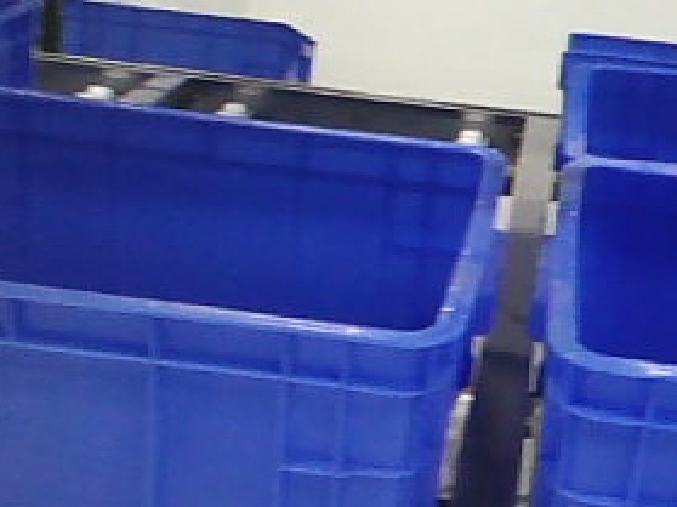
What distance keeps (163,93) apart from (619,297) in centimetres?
61.2

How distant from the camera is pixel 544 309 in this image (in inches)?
24.64

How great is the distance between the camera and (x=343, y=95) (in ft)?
4.923

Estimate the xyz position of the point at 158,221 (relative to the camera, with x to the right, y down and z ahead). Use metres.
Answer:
(-0.129, -0.022, 0.894)

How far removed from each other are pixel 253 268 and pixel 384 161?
12.9 cm

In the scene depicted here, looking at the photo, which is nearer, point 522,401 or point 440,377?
point 440,377

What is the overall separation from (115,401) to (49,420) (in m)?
0.037

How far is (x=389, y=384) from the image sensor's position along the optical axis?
56.7 centimetres

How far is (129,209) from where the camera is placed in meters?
0.895

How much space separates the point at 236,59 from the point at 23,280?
143.5 cm

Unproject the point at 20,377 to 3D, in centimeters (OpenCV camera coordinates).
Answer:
(-15.4, 6.1, 60.7)

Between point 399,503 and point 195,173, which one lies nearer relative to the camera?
point 399,503

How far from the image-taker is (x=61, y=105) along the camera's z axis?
2.886ft

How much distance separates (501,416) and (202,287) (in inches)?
10.03

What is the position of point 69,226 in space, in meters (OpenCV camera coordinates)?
(-0.195, -0.019, 0.908)

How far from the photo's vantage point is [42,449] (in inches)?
24.51

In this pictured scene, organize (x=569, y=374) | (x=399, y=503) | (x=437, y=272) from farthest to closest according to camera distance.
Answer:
(x=437, y=272) > (x=399, y=503) > (x=569, y=374)

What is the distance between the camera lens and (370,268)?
87.5 centimetres

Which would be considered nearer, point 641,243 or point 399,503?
point 399,503

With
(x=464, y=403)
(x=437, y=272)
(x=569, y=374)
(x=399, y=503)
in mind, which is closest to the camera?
(x=569, y=374)

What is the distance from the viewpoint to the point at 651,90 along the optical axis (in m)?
1.103

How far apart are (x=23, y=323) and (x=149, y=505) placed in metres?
0.112

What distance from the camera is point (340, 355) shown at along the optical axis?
0.565m
